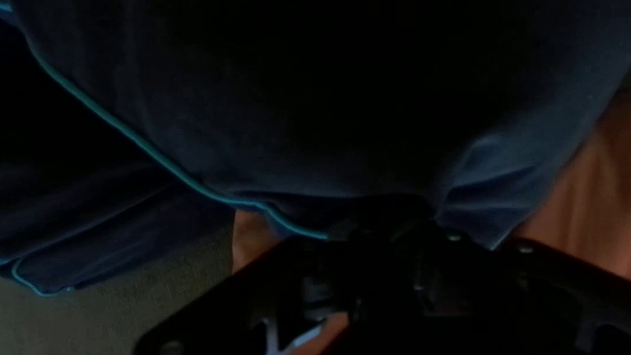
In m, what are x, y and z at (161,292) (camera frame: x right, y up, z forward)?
(-0.156, -0.116, 0.429)

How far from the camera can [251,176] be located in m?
0.160

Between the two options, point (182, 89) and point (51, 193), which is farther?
point (51, 193)

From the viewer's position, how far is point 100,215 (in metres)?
0.331

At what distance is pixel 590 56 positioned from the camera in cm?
16.8

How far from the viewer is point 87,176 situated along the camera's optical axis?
32.3 centimetres

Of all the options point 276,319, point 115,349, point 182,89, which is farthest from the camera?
point 115,349

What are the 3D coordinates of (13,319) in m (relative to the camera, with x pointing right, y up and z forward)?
(-0.368, -0.173, 0.512)

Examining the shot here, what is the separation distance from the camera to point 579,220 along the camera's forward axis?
0.725ft

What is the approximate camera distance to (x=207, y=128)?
15.4 centimetres

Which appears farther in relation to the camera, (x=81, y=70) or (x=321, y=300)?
(x=81, y=70)

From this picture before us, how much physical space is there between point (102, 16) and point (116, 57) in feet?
0.046

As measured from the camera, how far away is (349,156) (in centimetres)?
15.3

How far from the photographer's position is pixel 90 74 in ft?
0.510

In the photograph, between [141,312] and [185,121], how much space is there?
34.4 centimetres

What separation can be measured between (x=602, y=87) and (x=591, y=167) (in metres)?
0.061

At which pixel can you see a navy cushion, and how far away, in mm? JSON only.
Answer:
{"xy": [309, 136], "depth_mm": 151}
